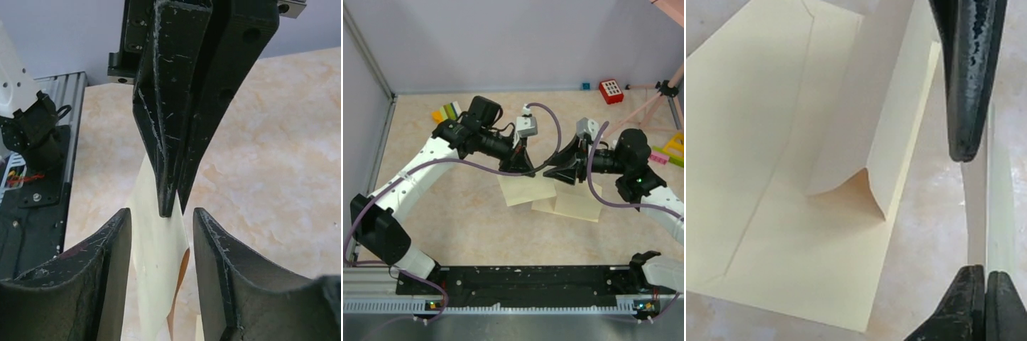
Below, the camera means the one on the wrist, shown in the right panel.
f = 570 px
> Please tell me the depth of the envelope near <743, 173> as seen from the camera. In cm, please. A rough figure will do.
~40 centimetres.
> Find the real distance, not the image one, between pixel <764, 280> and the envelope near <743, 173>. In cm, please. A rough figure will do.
~7 centimetres.
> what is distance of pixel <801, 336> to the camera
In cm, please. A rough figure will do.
~37 centimetres.
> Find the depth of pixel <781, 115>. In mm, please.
~410 millimetres.
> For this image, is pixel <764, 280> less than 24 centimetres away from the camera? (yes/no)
No.
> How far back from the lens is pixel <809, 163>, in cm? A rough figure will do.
~40 centimetres.
